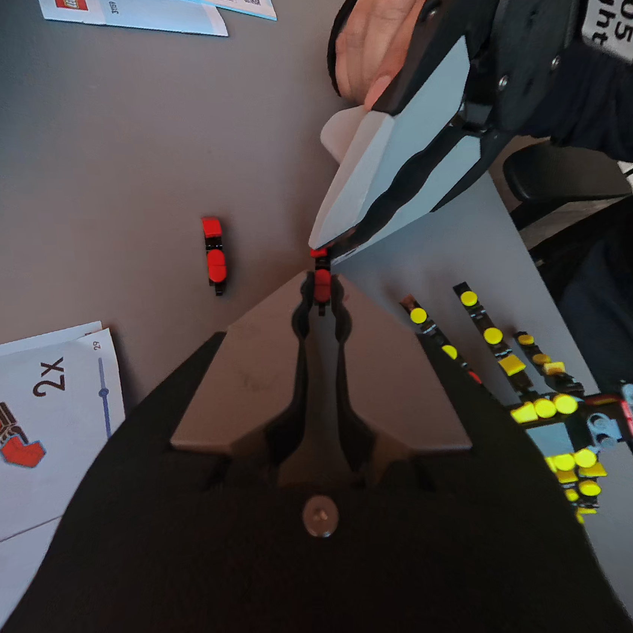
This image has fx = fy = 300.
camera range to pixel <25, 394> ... 117 mm
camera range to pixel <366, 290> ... 180 mm
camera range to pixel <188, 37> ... 197 mm
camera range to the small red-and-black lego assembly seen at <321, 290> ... 144 mm
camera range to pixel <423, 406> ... 73 mm
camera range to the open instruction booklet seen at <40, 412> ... 116 mm
